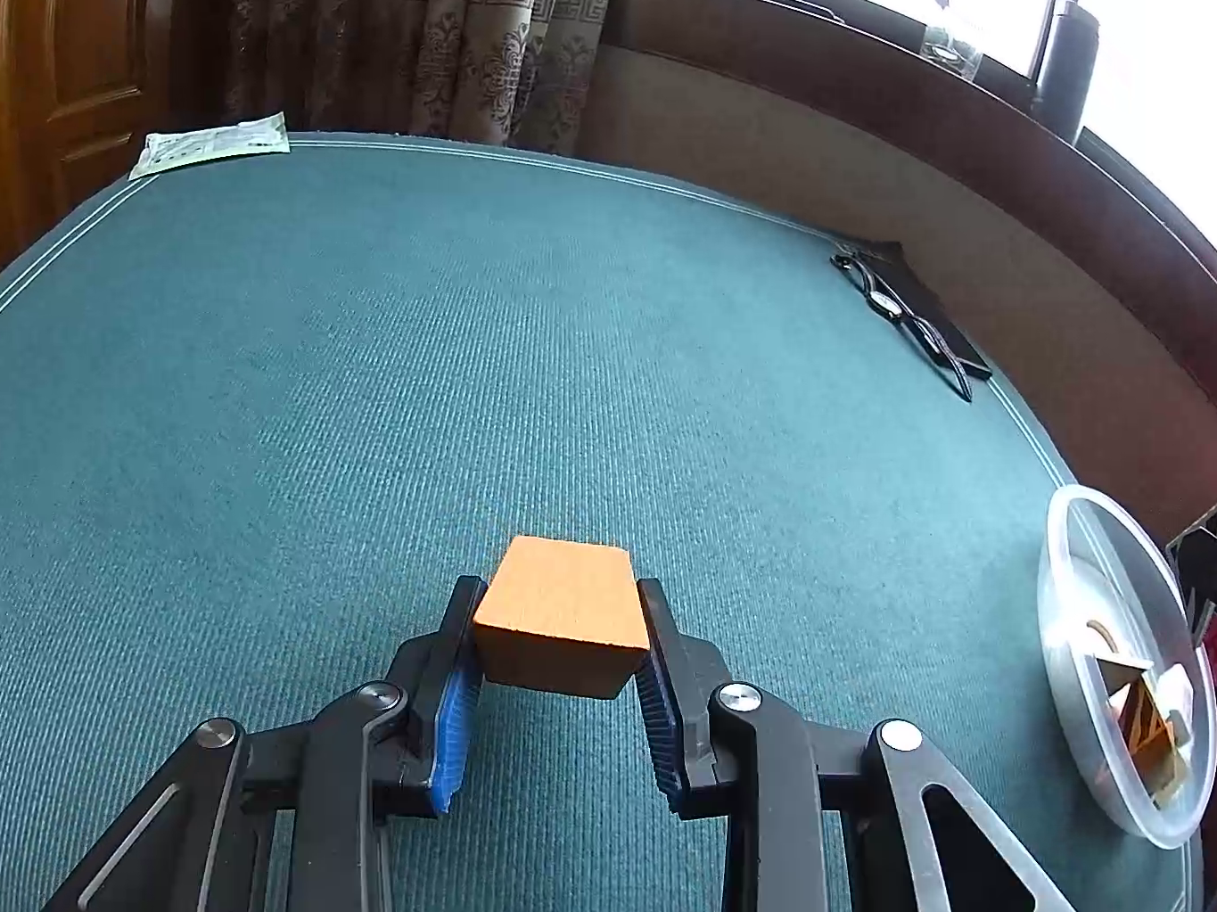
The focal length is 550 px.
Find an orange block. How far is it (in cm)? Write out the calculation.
Location: (562, 617)
Edges: (475, 606), (646, 628)
Apparent span = sqrt((646 - 475)**2 + (628 - 606)**2) = 172 px
Physical span ~ 3.1 cm
Depth = focal length * physical span / apparent span = 550 * 3.1 / 172 = 9.9 cm
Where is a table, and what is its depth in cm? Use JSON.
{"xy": [286, 415], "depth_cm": 18.3}
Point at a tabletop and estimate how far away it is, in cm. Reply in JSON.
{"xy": [375, 398], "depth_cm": 19.8}
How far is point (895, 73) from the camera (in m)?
0.402
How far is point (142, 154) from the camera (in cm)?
34.0
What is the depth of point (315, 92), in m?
0.618
